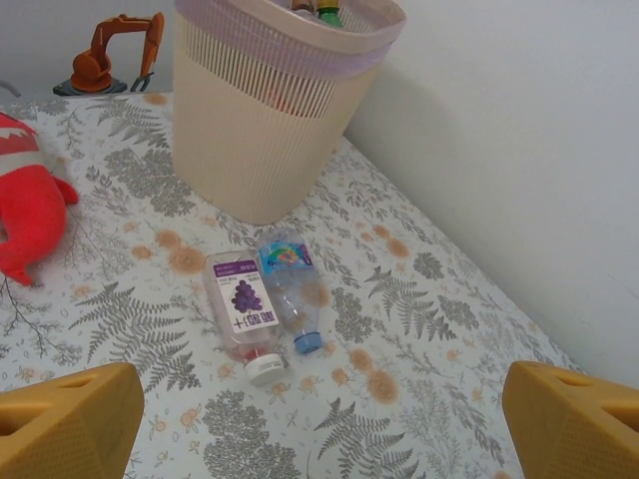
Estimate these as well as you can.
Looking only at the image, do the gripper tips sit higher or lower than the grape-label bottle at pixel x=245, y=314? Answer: lower
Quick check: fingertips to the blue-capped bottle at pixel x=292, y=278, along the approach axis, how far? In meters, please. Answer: 0.347 m
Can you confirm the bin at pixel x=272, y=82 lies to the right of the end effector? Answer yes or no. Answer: no
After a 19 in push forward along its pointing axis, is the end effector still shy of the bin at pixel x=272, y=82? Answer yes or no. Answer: no
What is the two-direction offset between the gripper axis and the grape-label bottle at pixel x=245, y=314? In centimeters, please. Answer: 8.4 cm to the left, 19.6 cm down
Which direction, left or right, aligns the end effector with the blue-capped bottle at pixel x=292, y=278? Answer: left
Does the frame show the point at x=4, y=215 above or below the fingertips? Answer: above
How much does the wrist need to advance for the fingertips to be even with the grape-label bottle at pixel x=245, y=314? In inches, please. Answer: 11.2 in
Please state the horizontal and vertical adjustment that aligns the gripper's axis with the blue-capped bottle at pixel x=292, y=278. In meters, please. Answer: 0.036 m to the left, 0.189 m down
